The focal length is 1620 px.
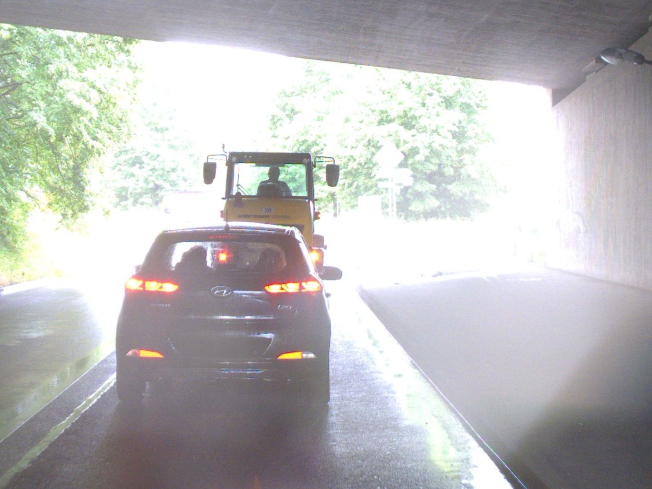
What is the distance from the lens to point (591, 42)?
31.4 m

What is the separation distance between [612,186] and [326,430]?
2185cm

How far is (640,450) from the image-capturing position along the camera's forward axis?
32.6 ft

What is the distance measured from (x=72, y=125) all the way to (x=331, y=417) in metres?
27.0

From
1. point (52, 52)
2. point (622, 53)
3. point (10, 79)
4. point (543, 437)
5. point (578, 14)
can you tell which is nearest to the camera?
point (543, 437)

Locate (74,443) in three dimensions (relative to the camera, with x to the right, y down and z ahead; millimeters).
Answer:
(-1710, 1348, 11007)

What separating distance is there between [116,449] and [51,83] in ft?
88.0

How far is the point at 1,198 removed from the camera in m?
40.6

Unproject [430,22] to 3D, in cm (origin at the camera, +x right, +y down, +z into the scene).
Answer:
(190, -400, 2942)

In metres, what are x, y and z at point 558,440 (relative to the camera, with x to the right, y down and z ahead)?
(1.49, 1.25, 10.43)

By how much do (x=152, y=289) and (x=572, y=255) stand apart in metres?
26.2

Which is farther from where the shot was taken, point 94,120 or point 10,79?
point 10,79

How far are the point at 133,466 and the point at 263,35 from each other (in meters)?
21.9

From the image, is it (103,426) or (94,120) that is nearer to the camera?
(103,426)

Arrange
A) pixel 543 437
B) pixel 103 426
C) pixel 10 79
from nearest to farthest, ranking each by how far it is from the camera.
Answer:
pixel 543 437, pixel 103 426, pixel 10 79

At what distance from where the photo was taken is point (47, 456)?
1015cm

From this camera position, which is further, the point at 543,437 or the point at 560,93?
the point at 560,93

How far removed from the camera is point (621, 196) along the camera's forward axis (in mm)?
31821

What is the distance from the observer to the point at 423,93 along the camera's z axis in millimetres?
71128

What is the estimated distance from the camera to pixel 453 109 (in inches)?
2818

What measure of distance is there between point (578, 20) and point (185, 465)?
810 inches

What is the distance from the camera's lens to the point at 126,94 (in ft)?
121

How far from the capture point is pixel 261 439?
11966 mm
